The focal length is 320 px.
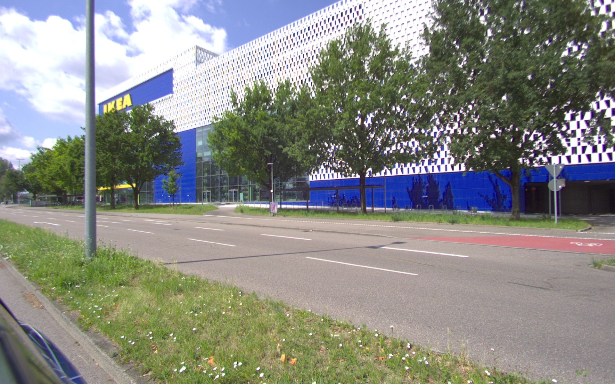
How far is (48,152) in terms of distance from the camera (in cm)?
6210

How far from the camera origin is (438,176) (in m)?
36.5

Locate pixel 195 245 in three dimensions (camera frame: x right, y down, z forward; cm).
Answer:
(-351, 176, 1048)

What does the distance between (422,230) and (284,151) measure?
16.3m

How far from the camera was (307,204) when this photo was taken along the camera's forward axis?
38.8 metres

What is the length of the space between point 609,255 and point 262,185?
97.9ft

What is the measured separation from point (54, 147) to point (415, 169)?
202 feet

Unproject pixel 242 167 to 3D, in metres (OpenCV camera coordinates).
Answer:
(-6.74, -2.61, 35.97)

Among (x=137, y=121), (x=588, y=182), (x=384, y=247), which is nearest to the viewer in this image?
(x=384, y=247)

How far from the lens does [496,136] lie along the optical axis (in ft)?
70.8

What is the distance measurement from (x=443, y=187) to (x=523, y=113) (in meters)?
20.1

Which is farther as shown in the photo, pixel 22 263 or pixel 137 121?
pixel 137 121

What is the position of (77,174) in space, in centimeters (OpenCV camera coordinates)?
(-3396, -240, 4824)

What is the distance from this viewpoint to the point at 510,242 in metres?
12.3

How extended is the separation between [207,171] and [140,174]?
34807 mm

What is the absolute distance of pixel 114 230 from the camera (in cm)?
1617

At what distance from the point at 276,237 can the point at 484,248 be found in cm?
785

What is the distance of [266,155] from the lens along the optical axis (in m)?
30.5

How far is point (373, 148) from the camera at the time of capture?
25.7 m

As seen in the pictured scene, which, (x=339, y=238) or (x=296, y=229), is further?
(x=296, y=229)

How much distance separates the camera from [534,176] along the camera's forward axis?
3104cm

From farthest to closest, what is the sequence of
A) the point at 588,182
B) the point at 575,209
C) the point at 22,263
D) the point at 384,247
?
1. the point at 575,209
2. the point at 588,182
3. the point at 384,247
4. the point at 22,263

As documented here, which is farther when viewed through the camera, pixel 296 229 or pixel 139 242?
pixel 296 229
